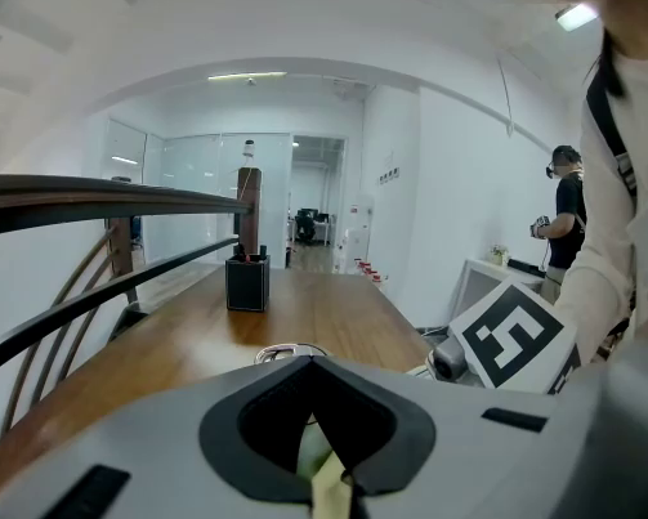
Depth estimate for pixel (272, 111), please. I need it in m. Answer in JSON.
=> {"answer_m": 2.97}
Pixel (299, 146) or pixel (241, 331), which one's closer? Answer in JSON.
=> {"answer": "pixel (241, 331)"}
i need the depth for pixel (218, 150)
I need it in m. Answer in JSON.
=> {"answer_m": 3.04}
